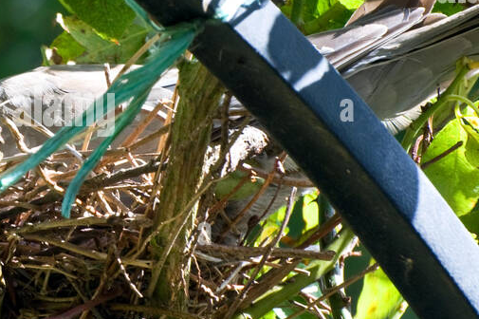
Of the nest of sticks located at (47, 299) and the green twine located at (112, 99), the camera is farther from the nest of sticks.
